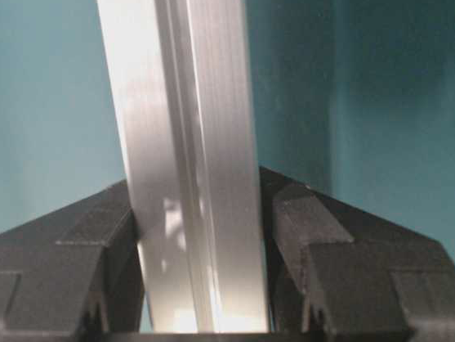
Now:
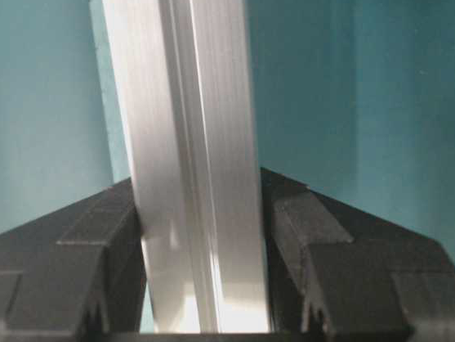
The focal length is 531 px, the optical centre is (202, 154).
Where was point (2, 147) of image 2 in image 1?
[31, 180]
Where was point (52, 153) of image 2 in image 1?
[87, 184]
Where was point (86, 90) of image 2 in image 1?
hidden
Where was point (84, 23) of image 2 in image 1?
hidden
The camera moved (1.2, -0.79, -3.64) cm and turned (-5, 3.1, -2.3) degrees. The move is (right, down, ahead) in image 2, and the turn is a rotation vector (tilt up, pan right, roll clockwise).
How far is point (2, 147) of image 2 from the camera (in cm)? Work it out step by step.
Match in image 1: (31, 180)
Lens distortion: small
Corrected for the turn = (31, 180) rotated by (5, -3.1, 2.3) degrees = (-1, 126)
Shift in y = 126 - 147 = -21 px
Pixels from centre = 126 - 154 = -28 px
Depth = (focal length * move down - pixels from centre * move ahead) / shift = (531 * (-0.79) - (-28) * (-3.64)) / (-21) = (-419.49 - 101.92) / (-21) = -521.41 / (-21) = 24.8 cm
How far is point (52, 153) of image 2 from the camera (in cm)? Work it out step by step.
Match in image 1: (87, 184)
Lens distortion: small
Corrected for the turn = (87, 184) rotated by (5, -3.1, 2.3) degrees = (56, 132)
Shift in y = 132 - 153 = -21 px
Pixels from centre = 132 - 154 = -22 px
Depth = (focal length * move down - pixels from centre * move ahead) / shift = (531 * (-0.79) - (-22) * (-3.64)) / (-21) = (-419.49 - 80.08) / (-21) = -499.57 / (-21) = 23.8 cm
